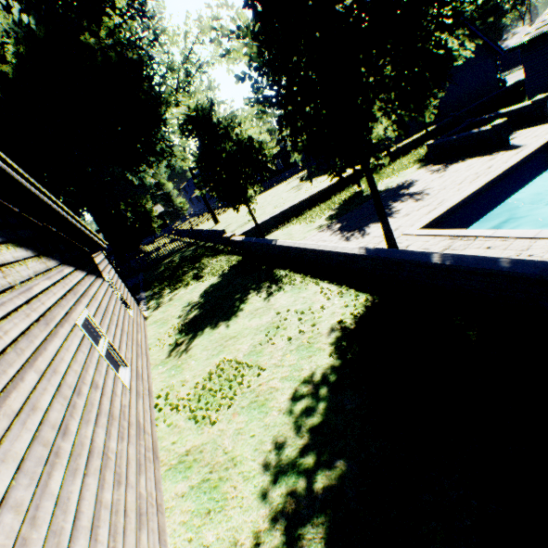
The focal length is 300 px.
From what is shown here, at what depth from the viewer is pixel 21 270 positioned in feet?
14.1

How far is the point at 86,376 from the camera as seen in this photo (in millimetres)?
4253

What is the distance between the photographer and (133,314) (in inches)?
420

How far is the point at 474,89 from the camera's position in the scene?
26479 millimetres

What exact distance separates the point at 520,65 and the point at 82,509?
7876 centimetres

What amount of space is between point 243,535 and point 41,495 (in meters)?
2.23

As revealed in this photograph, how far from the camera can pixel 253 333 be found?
299 inches

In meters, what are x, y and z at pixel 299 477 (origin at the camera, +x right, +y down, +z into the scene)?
(0.33, 2.57, 3.72)

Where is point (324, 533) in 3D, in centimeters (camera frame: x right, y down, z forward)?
(52, 271, 308)

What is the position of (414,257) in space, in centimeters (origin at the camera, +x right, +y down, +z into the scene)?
(275, -32, 580)

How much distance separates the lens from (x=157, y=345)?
960 cm

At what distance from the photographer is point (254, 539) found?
3.31 meters

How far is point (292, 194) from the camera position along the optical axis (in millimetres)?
29886

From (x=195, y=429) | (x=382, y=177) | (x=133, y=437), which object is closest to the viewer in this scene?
(x=133, y=437)

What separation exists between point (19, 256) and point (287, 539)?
17.3 ft

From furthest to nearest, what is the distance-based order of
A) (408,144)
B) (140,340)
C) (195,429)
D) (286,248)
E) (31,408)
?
(408,144), (286,248), (140,340), (195,429), (31,408)

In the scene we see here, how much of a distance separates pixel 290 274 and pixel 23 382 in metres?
8.00

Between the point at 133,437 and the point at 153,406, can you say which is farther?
the point at 153,406

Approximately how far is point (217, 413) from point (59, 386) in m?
2.73

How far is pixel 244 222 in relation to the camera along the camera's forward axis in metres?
26.9

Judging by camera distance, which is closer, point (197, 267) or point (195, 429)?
point (195, 429)

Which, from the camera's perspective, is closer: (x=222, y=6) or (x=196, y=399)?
(x=196, y=399)

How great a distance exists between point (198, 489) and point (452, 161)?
1623 centimetres
